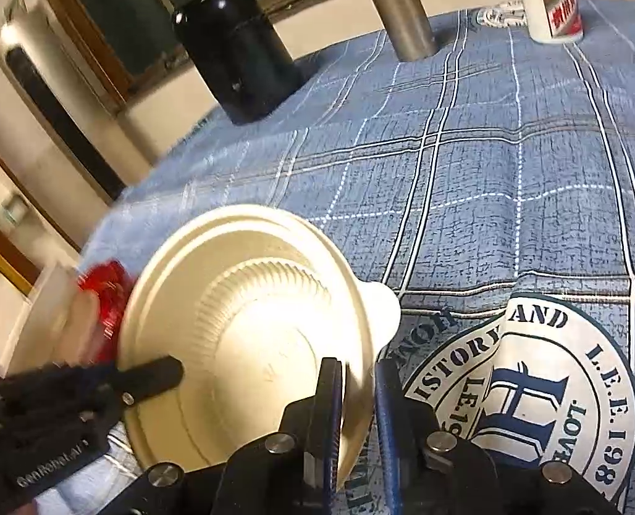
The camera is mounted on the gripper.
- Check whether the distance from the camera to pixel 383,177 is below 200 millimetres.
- Nope
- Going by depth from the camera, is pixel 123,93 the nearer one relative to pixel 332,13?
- Nope
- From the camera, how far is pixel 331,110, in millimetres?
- Estimated at 480 millimetres.
